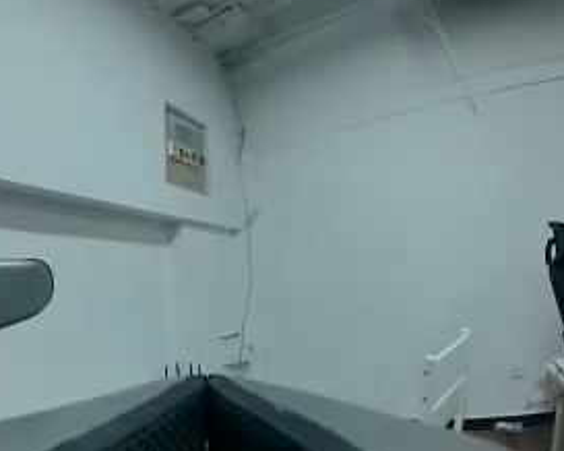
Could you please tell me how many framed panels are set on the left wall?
There is one framed panel on the left wall.

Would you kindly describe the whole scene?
The view looks up toward the corner of a room with pale walls and exposed structures near the ceiling. A thin cable hangs down near the corner, and a white slatted piece of furniture stands at the lower right. Dark and grey parts fill the bottom edge of the view, and a dark object is partly visible at the right edge.

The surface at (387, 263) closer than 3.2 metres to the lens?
yes

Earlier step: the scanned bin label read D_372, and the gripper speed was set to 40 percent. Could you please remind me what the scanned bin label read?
D_372

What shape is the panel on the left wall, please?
Rectangular.

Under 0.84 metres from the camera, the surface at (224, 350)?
no

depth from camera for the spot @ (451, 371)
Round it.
The z-distance from the camera to the spot @ (451, 371) is 0.8 metres.

